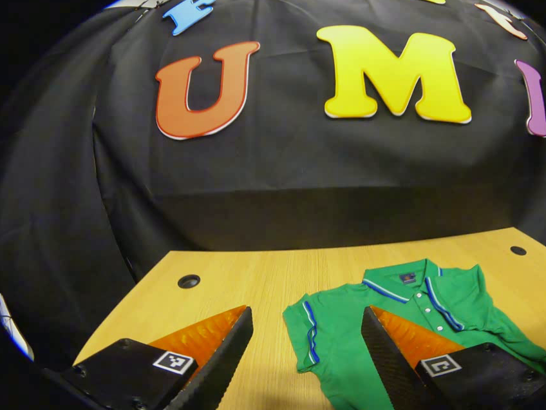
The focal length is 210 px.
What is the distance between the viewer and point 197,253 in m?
0.50

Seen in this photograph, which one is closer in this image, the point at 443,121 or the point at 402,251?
the point at 443,121

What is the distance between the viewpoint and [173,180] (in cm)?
43.3

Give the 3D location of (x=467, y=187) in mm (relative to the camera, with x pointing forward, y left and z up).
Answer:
(349, -487, 55)

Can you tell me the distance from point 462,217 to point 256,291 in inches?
22.15

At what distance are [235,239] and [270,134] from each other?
278 mm

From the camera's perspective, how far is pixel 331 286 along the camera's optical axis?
1.156ft

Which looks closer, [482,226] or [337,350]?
[337,350]

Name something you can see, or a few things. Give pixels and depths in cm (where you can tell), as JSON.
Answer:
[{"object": "bench", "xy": [255, 281], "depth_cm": 39.6}, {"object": "green shirt", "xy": [411, 313]}]

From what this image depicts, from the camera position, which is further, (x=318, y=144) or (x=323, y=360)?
(x=318, y=144)

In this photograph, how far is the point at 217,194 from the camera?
0.43 m

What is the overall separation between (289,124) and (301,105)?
4.9cm

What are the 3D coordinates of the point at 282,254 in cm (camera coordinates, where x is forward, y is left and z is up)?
(47.2, -2.0, -13.2)

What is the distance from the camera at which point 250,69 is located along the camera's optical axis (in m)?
0.33

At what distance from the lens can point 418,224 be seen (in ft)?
1.34

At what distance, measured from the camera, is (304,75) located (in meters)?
0.33

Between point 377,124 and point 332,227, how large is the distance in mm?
268

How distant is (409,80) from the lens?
275 millimetres
